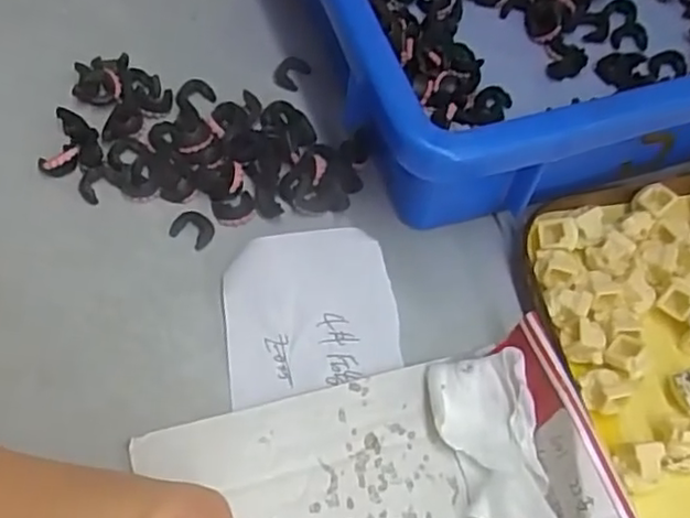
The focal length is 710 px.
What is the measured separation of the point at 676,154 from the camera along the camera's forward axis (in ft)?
0.95

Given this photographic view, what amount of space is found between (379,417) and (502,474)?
42 millimetres

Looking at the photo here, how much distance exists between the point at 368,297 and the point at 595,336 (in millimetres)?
77

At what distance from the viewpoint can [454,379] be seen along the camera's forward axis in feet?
0.78

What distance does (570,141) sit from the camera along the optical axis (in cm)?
22.9

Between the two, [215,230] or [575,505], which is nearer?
[575,505]

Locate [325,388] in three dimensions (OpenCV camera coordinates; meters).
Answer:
(-0.007, 0.044, 0.240)

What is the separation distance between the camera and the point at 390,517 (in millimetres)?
220

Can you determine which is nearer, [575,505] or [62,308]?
[575,505]

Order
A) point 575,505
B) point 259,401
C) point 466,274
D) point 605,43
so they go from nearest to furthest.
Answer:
1. point 575,505
2. point 259,401
3. point 466,274
4. point 605,43

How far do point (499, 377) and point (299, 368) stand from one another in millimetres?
67

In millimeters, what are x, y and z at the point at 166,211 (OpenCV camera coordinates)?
(-69, -19, 272)

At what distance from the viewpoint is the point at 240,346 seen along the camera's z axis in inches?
9.58

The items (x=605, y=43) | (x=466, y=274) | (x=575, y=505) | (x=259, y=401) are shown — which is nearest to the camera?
(x=575, y=505)

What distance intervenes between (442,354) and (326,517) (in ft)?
0.22

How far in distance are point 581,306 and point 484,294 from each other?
0.109ft

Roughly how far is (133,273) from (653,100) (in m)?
0.19

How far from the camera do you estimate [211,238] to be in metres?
0.27

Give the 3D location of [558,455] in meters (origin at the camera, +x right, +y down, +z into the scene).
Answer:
(0.064, 0.059, 0.217)

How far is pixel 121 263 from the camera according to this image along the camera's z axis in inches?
10.24

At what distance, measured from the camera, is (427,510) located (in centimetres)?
22.2

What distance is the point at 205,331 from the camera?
246mm
